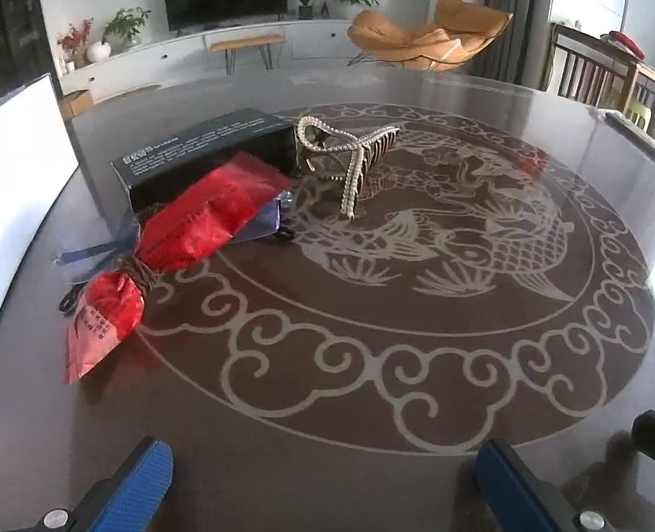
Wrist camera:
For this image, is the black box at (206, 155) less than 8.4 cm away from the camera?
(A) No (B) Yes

(A)

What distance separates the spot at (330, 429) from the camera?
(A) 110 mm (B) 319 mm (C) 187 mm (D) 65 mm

(A)

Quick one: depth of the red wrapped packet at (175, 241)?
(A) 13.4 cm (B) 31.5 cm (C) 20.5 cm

(A)

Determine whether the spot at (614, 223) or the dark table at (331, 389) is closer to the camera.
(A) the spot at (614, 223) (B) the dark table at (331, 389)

(B)

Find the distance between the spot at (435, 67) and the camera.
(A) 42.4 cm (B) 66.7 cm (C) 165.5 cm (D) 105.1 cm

(C)

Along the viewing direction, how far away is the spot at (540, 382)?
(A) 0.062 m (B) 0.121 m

(B)

